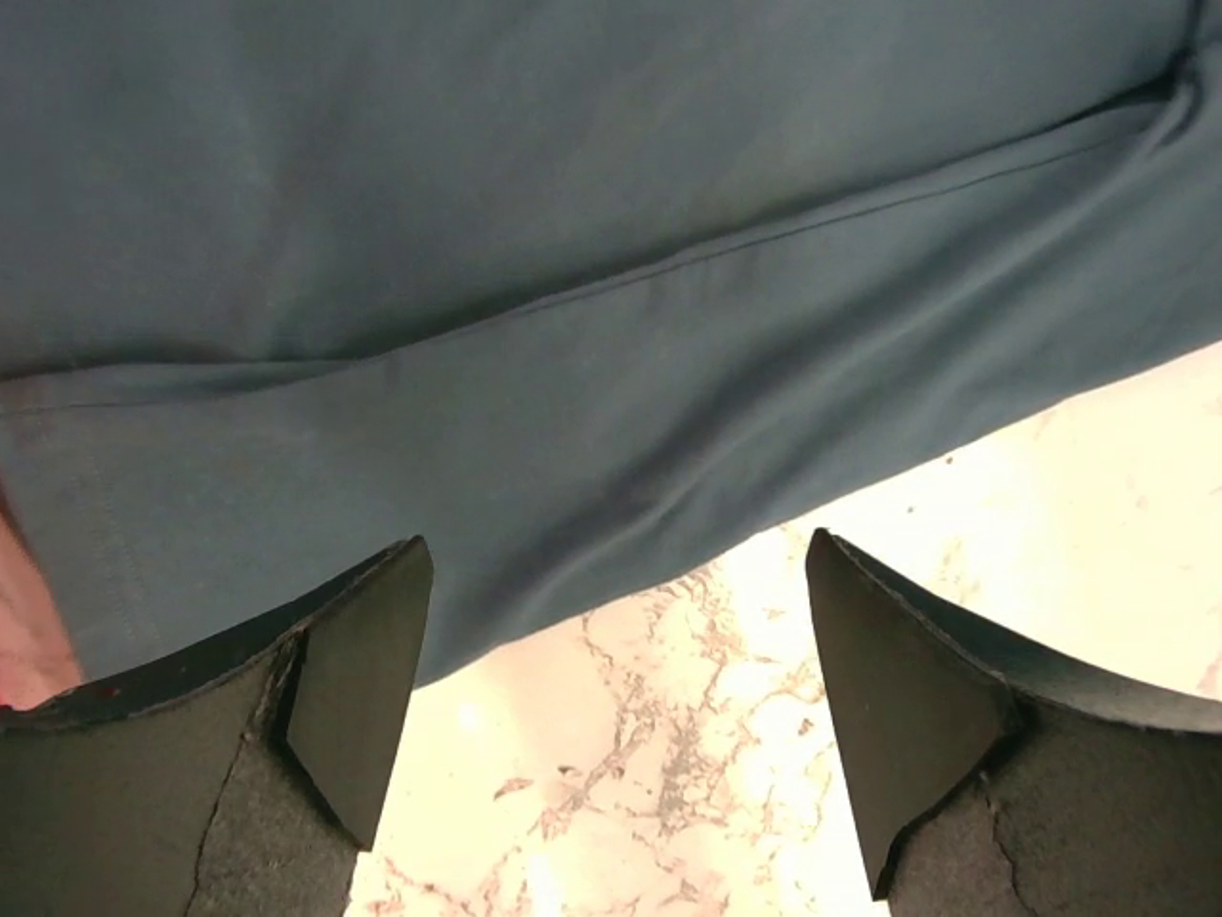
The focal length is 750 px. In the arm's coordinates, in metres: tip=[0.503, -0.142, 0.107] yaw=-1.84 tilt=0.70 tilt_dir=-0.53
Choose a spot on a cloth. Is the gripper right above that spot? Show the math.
Cloth: at (562, 291)
Going straight down, the gripper lands at: (555, 462)
Error right in the image ≈ 0.003 m
Error up in the image ≈ 0.053 m
Image right, in the arm's axes = (cos(yaw), sin(yaw)) = (cos(-1.84), sin(-1.84)) = (-0.266, -0.964)
Image up, in the arm's axes = (-sin(yaw), cos(yaw)) = (0.964, -0.266)
Move = error right × image right + error up × image up = 0.003 × (-0.266, -0.964) + 0.053 × (0.964, -0.266) = (0.050, -0.017) m
New position = tip + move = (0.503, -0.142) + (0.050, -0.017) = (0.553, -0.159) m
Length of the move = √(0.050² + (-0.017)²) = 0.053 m
Lined up (within 0.02 m)? 0.053 ≥ 0.02, so no
